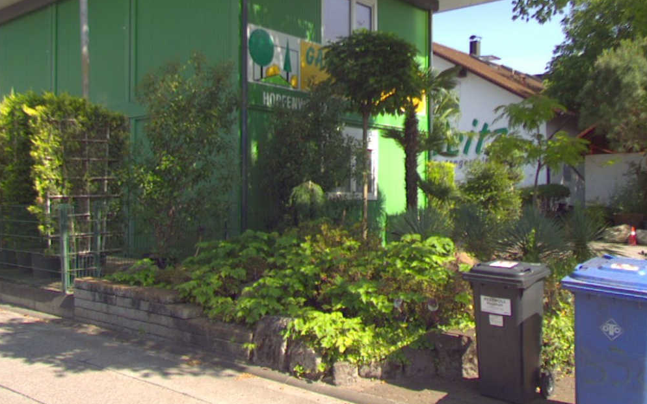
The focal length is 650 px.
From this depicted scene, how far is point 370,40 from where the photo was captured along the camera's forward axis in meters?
10.5

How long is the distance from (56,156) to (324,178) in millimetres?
3748

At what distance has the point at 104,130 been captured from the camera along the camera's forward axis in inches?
345

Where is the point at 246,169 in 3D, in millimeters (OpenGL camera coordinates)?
(-1228, 493, -10180)

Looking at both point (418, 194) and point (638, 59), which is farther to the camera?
point (638, 59)

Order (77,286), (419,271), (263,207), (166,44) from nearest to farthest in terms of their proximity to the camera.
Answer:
(419,271), (77,286), (263,207), (166,44)

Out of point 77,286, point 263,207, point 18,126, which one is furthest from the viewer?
point 263,207

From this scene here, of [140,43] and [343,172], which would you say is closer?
[343,172]

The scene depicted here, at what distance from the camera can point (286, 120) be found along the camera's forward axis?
989cm

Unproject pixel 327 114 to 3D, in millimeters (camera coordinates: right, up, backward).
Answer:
(49, 1344, -10238)

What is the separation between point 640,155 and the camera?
2121cm

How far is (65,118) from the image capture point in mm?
8331

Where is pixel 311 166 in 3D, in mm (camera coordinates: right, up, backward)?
(-186, 509, -9499)

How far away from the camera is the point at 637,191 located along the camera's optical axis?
1962 centimetres

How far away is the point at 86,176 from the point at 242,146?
2519mm

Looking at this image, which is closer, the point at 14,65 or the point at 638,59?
the point at 14,65

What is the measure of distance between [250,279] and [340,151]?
11.4ft

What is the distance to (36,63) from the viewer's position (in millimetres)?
14415

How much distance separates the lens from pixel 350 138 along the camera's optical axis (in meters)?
10.2

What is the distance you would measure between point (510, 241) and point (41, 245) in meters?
6.30

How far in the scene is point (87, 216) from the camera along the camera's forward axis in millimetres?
8527

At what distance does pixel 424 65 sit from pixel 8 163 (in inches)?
276

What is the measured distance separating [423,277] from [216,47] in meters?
6.08
